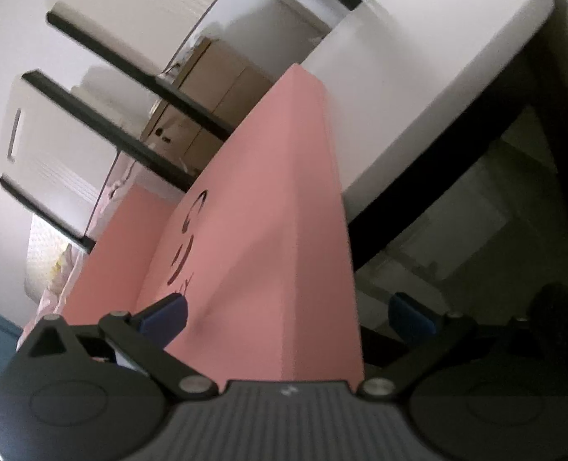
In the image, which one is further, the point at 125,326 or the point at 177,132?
the point at 177,132

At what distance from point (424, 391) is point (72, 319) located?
0.36 meters

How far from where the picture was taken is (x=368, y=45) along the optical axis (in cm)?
25.0

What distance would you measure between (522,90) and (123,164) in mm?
1174

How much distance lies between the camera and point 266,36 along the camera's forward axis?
1.15m

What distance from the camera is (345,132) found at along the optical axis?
0.19m

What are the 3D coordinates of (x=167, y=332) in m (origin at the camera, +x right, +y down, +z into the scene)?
(-0.046, 0.041, 0.113)

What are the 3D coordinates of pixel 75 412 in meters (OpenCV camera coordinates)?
(-0.039, 0.035, 0.041)

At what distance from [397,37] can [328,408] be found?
26.0 centimetres

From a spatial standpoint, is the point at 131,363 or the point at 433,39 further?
the point at 433,39

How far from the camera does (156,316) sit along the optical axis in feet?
0.35

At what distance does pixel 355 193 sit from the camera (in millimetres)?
152

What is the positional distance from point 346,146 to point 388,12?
0.21m

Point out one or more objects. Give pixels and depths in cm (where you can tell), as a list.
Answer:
- white table (433, 91): 13.3 cm
- brown cabinet (209, 99)

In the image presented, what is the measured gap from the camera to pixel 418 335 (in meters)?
0.10

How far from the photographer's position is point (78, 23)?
37.3cm

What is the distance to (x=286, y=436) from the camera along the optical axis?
0.04m

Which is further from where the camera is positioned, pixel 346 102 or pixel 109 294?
pixel 109 294
